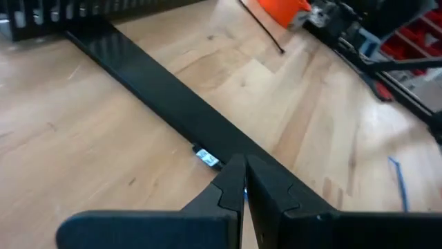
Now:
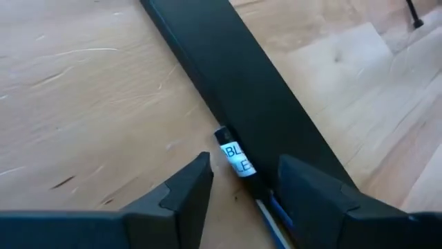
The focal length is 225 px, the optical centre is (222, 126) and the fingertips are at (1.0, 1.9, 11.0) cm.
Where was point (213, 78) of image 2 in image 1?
[180, 118]
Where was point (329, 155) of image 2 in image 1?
[253, 145]
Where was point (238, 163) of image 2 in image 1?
[208, 159]
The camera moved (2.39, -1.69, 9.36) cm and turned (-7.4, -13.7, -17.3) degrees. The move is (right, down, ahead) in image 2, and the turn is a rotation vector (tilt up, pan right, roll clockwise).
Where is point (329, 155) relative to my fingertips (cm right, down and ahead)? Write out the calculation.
Same point in image 1: (253, 145)
Lens distortion: small
With the camera's turn undone = (253, 145) rotated by (7.4, 13.7, 17.3) degrees = (307, 134)
Parallax in x = 307 - 329 = -22 px
Pixels from centre = 307 - 222 = 85 px
Depth = (focal length * move right - pixels from centre * move ahead) / parallax = (225 * 2.39 - 85 * 9.36) / (-22) = (537.75 - 795.6) / (-22) = -257.85 / (-22) = 11.7 cm
Right of the camera = (x - centre x) * depth / focal length = (329 - 222) * 11.7 / 225 = 5.6 cm
Down from the camera = (y - centre y) * depth / focal length = (155 - 126) * 11.7 / 225 = 1.5 cm
From the fingertips = (right, down, depth) - fingertips = (5.6, 1.5, 11.7) - (1.0, 1.9, 11.0) = (4.6, -0.4, 0.7) cm
Between the fingers? maybe
